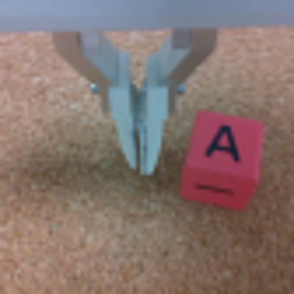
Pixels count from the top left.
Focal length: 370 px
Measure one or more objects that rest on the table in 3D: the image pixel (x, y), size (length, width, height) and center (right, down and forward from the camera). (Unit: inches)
1. red cube: [222, 162], [1.4, 1.4, 1.4], [1.5, 0.3, 7.6] in

